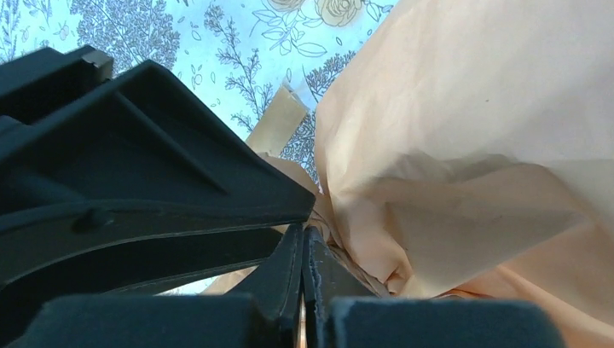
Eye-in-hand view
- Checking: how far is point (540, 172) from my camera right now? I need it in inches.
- Maybe 3.8 inches.
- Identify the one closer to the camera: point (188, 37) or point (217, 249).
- The nearer one is point (217, 249).
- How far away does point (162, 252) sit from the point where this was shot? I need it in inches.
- Somewhere near 5.5 inches.
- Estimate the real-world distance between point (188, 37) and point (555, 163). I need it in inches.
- About 10.0 inches apart.
